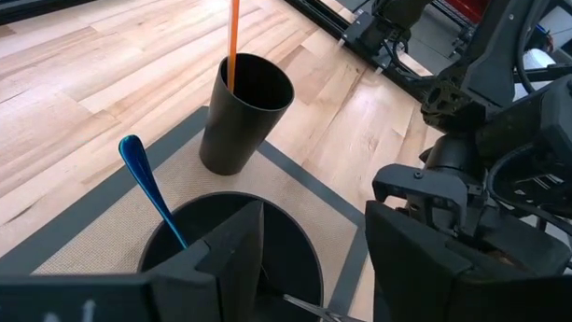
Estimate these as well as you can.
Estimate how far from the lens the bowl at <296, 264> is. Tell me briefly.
The bowl at <296, 264> has a depth from the camera of 27.9 cm.
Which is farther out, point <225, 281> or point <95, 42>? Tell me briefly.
Between point <225, 281> and point <95, 42>, the object deeper in the scene is point <95, 42>.
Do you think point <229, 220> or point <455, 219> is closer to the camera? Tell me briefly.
In the depth comparison of point <229, 220> and point <455, 219>, the closer one is point <229, 220>.
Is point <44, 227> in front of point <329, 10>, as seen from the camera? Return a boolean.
true
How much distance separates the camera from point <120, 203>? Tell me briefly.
Looking through the camera, point <120, 203> is about 30.0 cm away.
